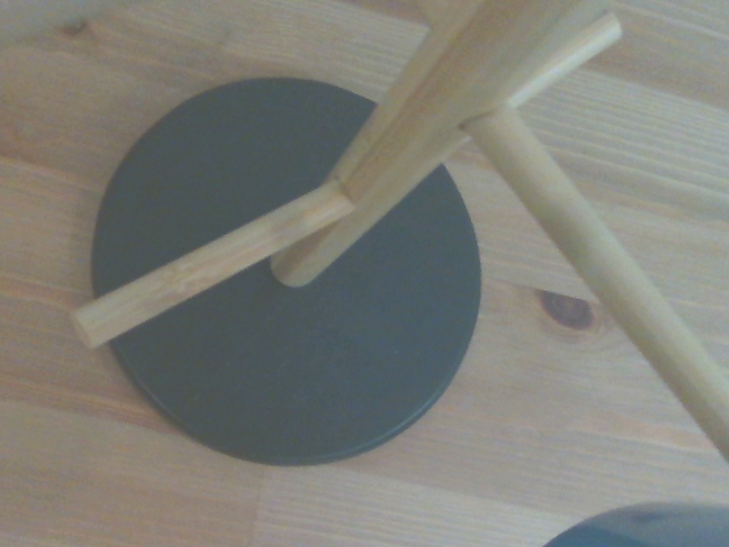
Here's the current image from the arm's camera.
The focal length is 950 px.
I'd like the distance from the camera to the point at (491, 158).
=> 189 mm.
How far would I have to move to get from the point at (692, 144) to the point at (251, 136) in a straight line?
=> 206 mm.
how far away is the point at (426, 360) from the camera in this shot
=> 379 mm.
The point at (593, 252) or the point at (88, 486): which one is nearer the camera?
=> The point at (593, 252).
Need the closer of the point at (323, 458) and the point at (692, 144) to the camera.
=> The point at (323, 458).
